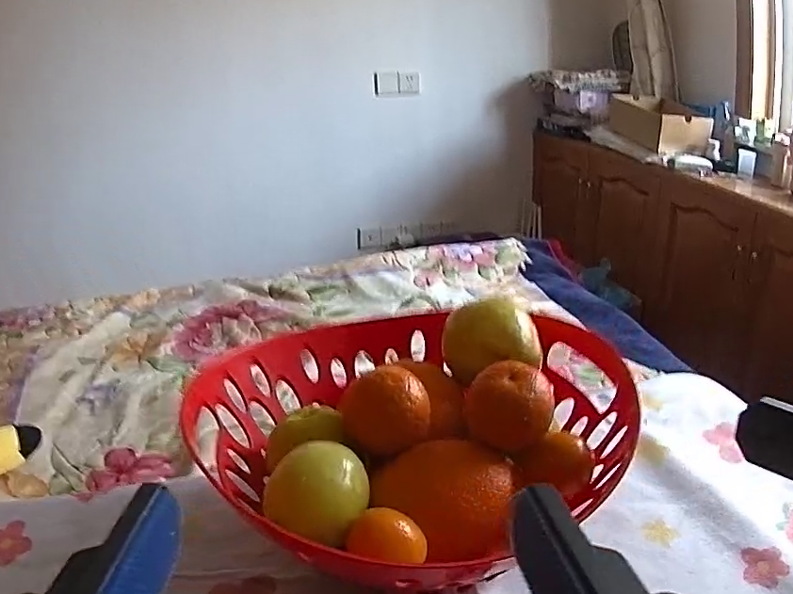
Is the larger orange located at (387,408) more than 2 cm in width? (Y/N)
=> Y
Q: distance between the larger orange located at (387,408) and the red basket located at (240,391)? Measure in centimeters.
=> Around 10.2 cm, point to point.
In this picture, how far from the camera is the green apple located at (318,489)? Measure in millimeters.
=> Maybe 252 mm.
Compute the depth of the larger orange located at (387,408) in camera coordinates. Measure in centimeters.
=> It's roughly 28.8 cm from the lens.
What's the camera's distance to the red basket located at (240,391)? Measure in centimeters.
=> Roughly 34.6 cm.
